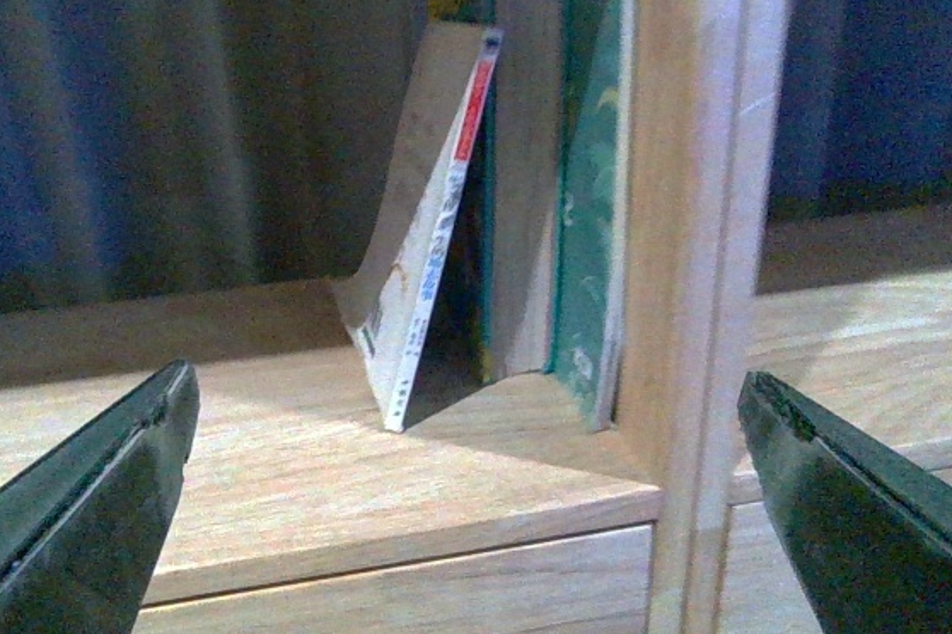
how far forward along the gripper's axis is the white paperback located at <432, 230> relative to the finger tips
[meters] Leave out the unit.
0.243
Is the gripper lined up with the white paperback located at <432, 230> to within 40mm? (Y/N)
N
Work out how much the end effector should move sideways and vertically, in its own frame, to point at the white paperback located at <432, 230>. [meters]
0.006 right / 0.105 down
